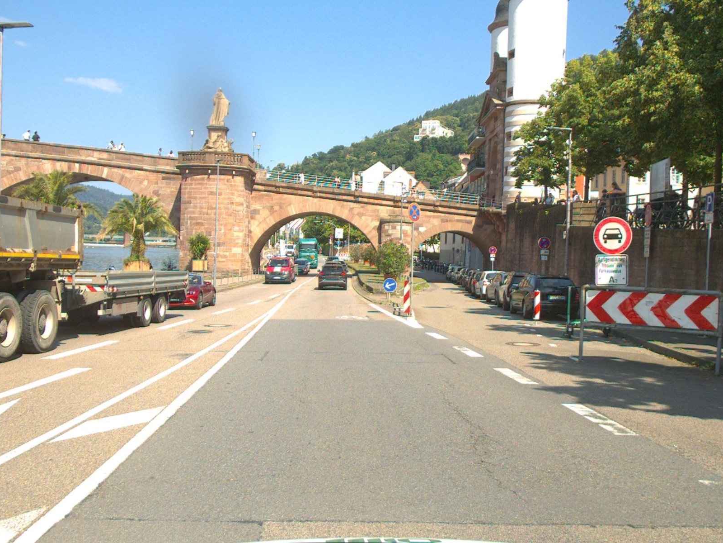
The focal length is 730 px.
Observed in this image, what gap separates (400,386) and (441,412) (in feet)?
5.58

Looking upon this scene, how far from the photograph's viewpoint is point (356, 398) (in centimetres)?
853

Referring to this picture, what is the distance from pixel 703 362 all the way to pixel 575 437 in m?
6.76

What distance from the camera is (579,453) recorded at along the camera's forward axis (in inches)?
245

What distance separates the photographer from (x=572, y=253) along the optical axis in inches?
1220

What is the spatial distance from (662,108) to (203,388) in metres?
14.8

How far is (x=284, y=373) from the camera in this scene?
10499 mm

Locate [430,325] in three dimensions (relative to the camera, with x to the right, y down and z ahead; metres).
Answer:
(1.86, 1.39, 19.77)

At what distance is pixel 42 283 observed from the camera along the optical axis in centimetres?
1338

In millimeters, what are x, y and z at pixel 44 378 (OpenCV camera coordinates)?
(-4341, 1401, 9922)

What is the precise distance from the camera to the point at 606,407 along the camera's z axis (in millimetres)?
8330

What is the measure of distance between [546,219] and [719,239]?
22.2 meters

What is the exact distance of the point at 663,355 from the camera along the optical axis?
45.1 feet

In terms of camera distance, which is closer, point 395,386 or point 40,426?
point 40,426

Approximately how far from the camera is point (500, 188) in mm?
64426

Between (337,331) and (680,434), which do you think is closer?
(680,434)

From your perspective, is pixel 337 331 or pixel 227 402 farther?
pixel 337 331

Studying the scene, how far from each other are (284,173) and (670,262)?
48.2 meters

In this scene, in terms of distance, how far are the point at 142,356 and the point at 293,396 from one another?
15.2 feet

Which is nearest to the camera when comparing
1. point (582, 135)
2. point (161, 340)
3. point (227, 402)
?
point (227, 402)

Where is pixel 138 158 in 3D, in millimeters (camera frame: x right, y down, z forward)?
(-19863, -9572, 64478)

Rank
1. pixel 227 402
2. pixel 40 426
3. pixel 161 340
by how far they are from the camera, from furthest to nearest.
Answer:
1. pixel 161 340
2. pixel 227 402
3. pixel 40 426

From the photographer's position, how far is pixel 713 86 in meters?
18.6
